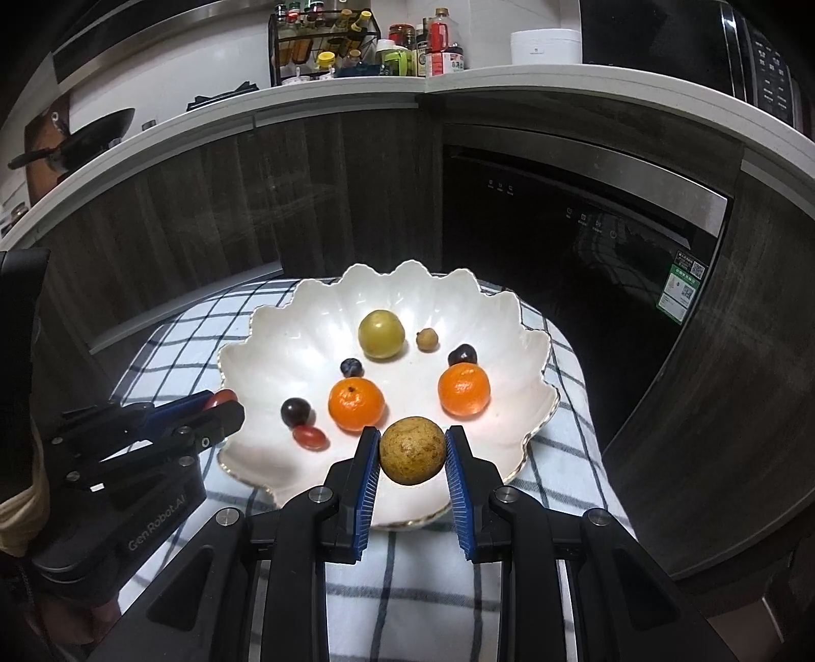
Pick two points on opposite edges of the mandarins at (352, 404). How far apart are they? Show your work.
Real size ≈ 4.7 cm
Edge pixels: (329, 415), (381, 392)
Size in pixels = √((381 - 329)² + (415 - 392)²) = 57 px
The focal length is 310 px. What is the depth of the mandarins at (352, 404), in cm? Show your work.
Depth = focal length · real size / size in pixels = 310 · 4.7 / 57 = 25.6 cm
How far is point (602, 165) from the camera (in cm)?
30.9
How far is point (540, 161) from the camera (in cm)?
40.7
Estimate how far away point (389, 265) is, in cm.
80.8
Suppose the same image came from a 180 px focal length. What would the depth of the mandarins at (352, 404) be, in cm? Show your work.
Depth = focal length · real size / size in pixels = 180 · 4.7 / 57 = 14.8 cm
